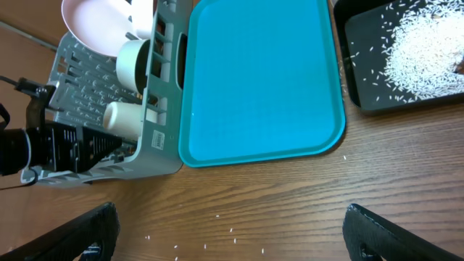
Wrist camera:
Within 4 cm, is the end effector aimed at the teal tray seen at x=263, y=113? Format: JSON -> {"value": false}
